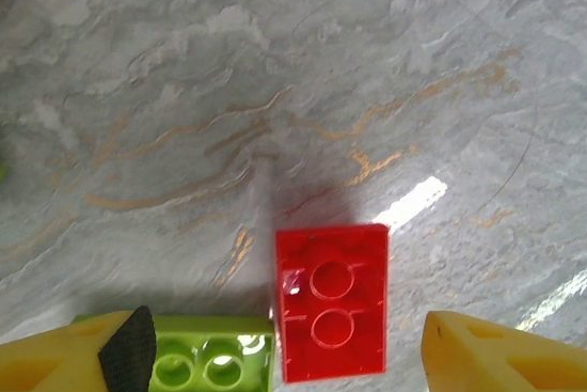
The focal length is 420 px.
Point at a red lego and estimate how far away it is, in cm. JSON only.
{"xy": [331, 302], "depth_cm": 12.2}
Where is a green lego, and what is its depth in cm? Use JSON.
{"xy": [207, 365], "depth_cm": 13.2}
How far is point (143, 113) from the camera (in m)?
0.12
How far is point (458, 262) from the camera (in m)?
0.15
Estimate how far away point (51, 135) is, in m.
0.12
